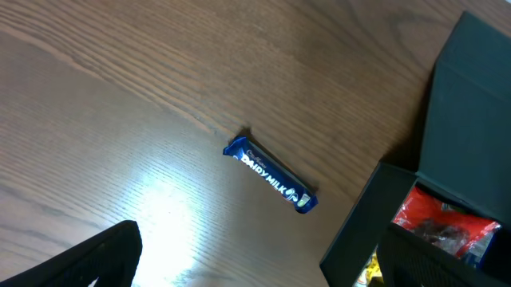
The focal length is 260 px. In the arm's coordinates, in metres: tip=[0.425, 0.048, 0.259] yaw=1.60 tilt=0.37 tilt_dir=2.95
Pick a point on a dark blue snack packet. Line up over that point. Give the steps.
Dark blue snack packet: pixel (242, 150)
Where the gripper would land: (240, 153)
Offset right in the picture ≈ 0.003 m
Offset up in the picture ≈ 0.004 m
Picture right, in the arm's axes = (cos(yaw), sin(yaw)) = (cos(1.60), sin(1.60)) = (-0.029, 1.000)
Picture up, in the arm's axes = (-sin(yaw), cos(yaw)) = (-1.000, -0.029)
Move = offset right × picture right + offset up × picture up = 0.003 × (-0.029, 1.000) + 0.004 × (-1.000, -0.029) = (-0.004, 0.003) m
Target = tip + move = (0.425, 0.048) + (-0.004, 0.003) = (0.421, 0.051) m
Distance to move = √((-0.004)² + 0.003²) = 0.005 m
Already lined up (within 0.02 m)? 0.005 < 0.02, so yes
